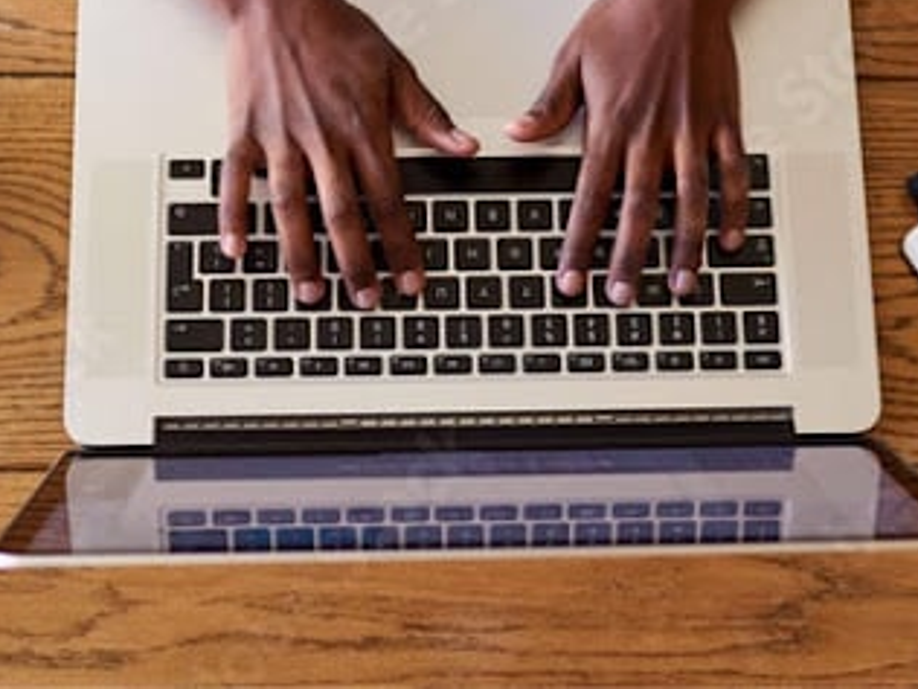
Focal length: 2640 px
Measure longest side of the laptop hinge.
28.1 centimeters.
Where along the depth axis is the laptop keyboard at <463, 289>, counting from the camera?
118.3 centimeters.
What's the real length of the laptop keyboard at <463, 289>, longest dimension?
27.3 centimeters.
